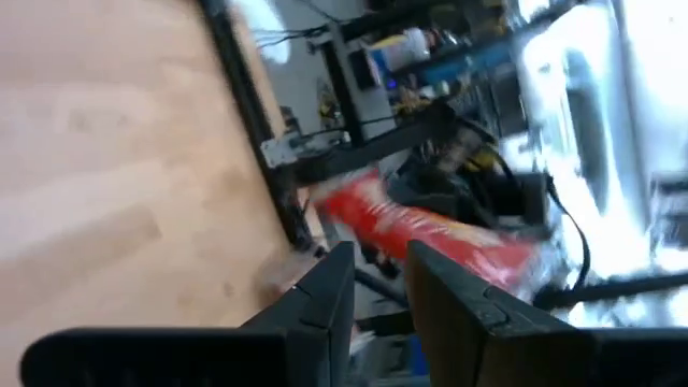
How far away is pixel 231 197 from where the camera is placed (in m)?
0.579

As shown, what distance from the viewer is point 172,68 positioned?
20.57 inches

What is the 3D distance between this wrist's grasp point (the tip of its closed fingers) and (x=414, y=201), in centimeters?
20.0

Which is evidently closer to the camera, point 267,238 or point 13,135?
point 13,135

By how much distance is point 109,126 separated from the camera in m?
0.399

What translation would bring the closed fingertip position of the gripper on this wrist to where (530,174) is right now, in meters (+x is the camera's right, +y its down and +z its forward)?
(0.182, -0.042, 0.252)

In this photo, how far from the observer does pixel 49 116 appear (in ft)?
1.118

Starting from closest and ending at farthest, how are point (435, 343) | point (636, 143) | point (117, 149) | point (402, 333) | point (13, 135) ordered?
1. point (435, 343)
2. point (13, 135)
3. point (117, 149)
4. point (402, 333)
5. point (636, 143)

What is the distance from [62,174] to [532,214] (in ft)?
1.545

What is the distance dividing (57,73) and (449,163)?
0.413 metres

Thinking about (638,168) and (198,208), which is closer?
(198,208)

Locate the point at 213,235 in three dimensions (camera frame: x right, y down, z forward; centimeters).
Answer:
(-19.8, 5.8, 51.5)

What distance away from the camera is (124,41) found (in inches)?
17.66

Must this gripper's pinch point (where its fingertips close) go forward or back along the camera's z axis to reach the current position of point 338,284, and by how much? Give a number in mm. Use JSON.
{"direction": "back", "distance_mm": 35}

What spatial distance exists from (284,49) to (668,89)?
11.171ft

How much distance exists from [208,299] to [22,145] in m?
0.268

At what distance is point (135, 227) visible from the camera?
0.398m

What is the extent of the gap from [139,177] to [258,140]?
11.09 inches

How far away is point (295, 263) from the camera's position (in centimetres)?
61.7

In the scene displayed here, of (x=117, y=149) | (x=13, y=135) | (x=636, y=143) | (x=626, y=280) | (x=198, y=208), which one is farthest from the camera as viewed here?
(x=636, y=143)

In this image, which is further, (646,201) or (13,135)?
(646,201)

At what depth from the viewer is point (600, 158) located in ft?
11.363

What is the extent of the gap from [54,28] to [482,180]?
482 millimetres

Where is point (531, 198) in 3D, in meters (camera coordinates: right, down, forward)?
(0.190, 0.001, 0.355)

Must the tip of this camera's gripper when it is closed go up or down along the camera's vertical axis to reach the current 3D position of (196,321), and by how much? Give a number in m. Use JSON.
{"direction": "down", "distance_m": 0.142}

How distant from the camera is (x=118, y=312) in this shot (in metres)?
0.355

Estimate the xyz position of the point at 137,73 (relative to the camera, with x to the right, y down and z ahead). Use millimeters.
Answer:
(-277, -163, 456)
